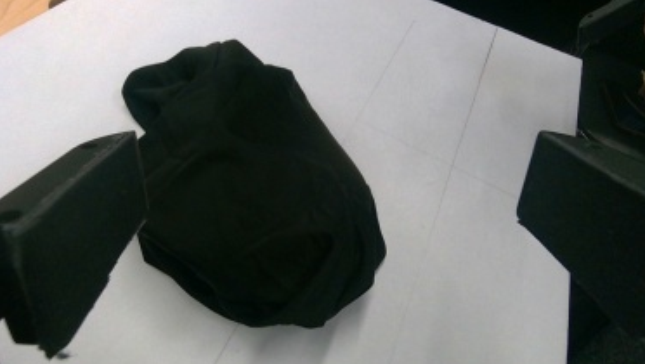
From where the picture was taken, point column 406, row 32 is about 42.9cm away.
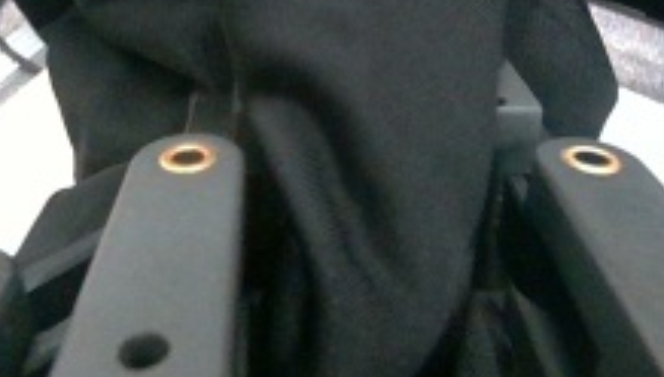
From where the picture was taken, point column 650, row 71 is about 141.3cm away.
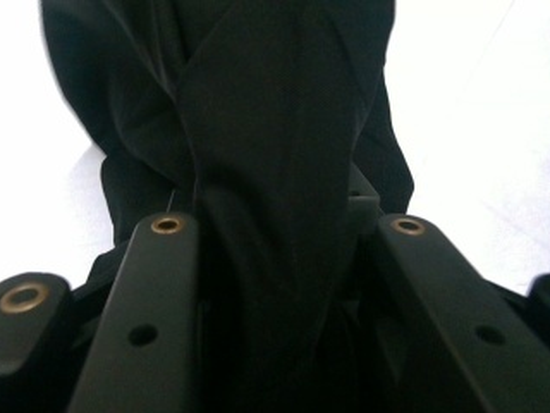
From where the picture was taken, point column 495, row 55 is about 26.9cm away.
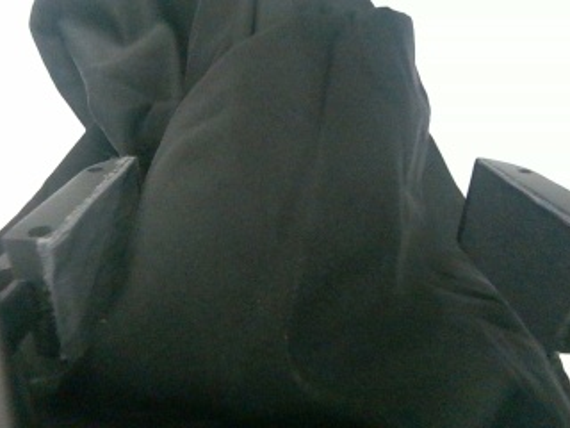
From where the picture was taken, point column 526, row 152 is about 17.9cm away.
